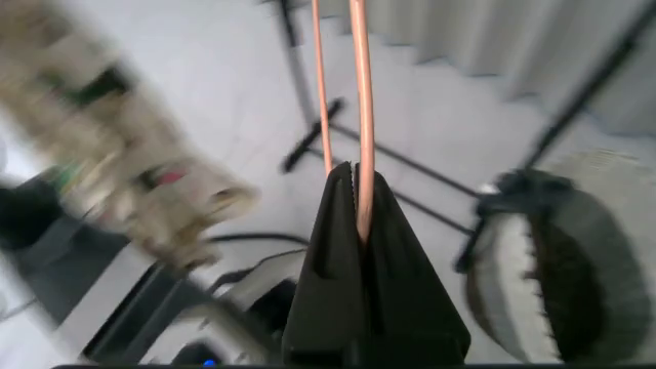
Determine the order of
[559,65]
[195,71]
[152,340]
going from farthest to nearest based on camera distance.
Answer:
1. [195,71]
2. [559,65]
3. [152,340]

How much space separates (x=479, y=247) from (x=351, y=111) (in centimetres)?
72.6

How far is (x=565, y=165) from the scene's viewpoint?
2.361 ft

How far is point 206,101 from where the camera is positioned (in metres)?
1.506

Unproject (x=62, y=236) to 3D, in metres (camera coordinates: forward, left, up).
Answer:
(0.448, 0.362, -0.070)

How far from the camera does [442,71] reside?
4.699 feet

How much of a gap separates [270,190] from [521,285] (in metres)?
0.881

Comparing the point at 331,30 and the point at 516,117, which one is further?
the point at 331,30

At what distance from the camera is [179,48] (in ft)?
5.548

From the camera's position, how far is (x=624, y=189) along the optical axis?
29.24 inches

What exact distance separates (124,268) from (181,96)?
4.258 feet

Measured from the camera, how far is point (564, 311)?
2.971 feet

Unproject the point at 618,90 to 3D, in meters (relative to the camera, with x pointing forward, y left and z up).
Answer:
(1.110, -0.998, 0.323)

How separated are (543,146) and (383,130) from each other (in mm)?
688

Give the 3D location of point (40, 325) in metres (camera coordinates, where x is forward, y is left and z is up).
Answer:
(1.100, 0.960, -0.471)

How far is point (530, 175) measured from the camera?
605 millimetres

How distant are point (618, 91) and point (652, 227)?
65.5 centimetres

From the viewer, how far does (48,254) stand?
443 mm

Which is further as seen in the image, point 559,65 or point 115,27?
point 115,27

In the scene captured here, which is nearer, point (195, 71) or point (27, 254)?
point (27, 254)

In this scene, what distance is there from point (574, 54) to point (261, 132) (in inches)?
45.57

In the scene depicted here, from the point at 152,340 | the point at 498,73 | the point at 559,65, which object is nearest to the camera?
the point at 152,340

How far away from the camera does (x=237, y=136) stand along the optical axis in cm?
139.6
